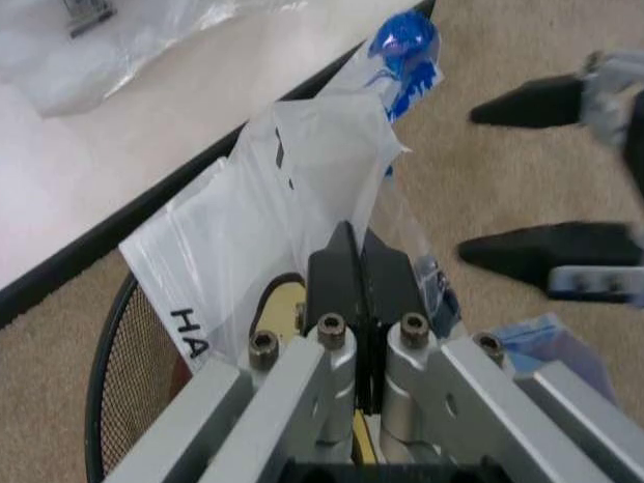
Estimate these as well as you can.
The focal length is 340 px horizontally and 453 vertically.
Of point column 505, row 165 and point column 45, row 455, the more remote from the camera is point column 505, row 165.
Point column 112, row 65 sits 32.3 cm from the camera.
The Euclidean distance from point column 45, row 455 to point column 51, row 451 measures 0.7 cm.
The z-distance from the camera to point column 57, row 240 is 45.8 cm.
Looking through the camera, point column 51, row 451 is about 43.1 cm away.
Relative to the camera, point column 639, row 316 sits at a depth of 56.6 cm.
